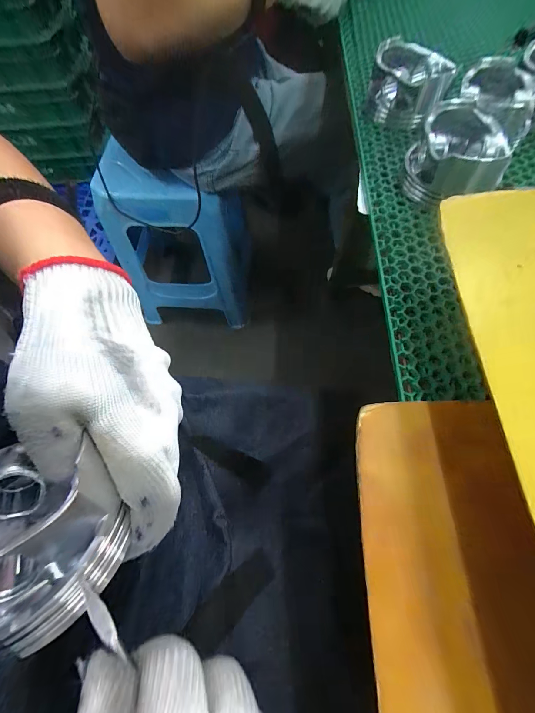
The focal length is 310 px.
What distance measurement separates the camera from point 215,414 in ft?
1.237

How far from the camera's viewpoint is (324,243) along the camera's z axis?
0.946 metres

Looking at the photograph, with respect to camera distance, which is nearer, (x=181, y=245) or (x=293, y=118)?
(x=293, y=118)

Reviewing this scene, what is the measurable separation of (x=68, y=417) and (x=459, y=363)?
239mm

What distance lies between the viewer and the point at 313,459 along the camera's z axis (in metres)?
0.417

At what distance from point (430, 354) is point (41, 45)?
1194 millimetres

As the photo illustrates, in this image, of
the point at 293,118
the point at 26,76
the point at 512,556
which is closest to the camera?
the point at 512,556

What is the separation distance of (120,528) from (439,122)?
1.340 ft

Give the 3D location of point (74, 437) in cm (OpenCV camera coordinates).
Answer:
(-8.1, 3.4, 13.0)

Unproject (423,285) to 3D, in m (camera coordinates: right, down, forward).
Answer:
(0.128, -0.058, 0.255)

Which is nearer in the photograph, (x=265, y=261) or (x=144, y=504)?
(x=144, y=504)

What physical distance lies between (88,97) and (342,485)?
1150mm

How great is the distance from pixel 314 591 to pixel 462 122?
52.9 cm

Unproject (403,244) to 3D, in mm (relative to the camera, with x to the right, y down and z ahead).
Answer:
(121, -100, 275)

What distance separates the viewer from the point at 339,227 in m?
0.875

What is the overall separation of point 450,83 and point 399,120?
0.167 feet

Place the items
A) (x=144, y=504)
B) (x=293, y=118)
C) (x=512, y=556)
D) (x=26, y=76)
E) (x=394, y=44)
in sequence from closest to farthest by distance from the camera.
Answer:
(x=144, y=504) < (x=512, y=556) < (x=394, y=44) < (x=293, y=118) < (x=26, y=76)

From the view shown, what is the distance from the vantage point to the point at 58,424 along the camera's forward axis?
12.6 cm

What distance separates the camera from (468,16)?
663 mm

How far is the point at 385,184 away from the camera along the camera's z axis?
311mm

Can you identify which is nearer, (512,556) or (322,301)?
(512,556)

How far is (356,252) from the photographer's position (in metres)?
0.945

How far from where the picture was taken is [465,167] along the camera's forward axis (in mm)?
259
